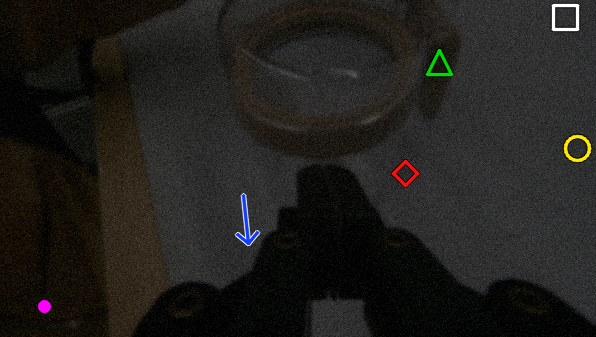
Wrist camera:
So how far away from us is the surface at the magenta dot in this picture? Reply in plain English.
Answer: In camera coordinates, the surface at the magenta dot has a depth of 19.1 cm.
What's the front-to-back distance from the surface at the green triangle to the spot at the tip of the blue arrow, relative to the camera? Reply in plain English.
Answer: In this image, the spot at the tip of the blue arrow is behind the surface at the green triangle by roughly 3.4 cm.
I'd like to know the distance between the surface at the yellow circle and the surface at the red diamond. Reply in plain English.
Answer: The Euclidean distance from the surface at the yellow circle to the surface at the red diamond measures 10.8 cm.
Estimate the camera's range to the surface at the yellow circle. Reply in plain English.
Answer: The surface at the yellow circle lies at roughly 19.0 cm from the camera.
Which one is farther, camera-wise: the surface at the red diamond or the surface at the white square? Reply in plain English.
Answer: Of the pair the surface at the red diamond and the surface at the white square, the one farther out is the surface at the white square.
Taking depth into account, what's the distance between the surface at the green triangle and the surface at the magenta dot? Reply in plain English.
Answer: The real-world distance between the surface at the green triangle and the surface at the magenta dot is approximately 27.0 cm.
